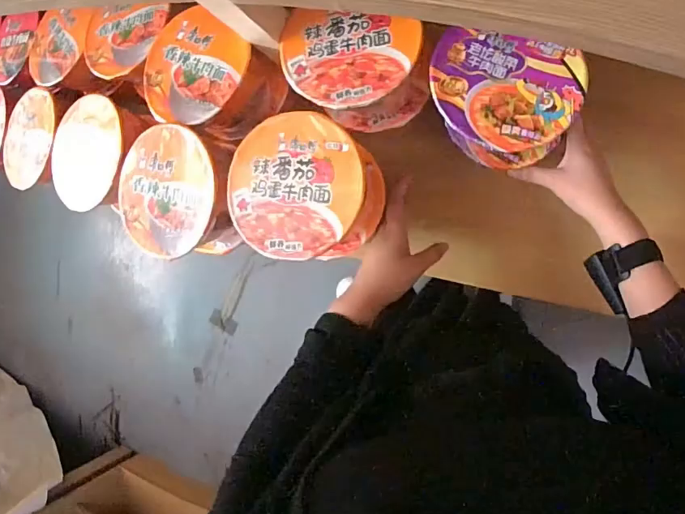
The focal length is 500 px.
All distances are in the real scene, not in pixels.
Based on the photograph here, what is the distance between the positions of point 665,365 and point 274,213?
37.0 cm

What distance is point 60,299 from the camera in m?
1.69

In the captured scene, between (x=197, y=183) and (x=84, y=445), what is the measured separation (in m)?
1.64

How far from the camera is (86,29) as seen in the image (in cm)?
51.9

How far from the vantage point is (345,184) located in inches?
16.87

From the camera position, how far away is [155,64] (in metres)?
0.49

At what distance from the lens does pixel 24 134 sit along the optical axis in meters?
0.56

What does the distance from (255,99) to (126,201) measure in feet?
0.59

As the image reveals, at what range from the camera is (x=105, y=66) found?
510 mm

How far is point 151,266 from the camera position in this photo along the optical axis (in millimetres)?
1556

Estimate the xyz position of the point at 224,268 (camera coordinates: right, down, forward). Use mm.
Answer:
(-348, 35, 1441)

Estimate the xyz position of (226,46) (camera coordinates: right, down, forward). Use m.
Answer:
(-0.124, -0.204, 0.458)

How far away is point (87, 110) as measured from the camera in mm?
516

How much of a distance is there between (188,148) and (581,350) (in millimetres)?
439

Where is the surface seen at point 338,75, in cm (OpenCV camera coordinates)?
(-0.8, -16.2, 42.9)

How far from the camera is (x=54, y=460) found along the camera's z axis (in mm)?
1369
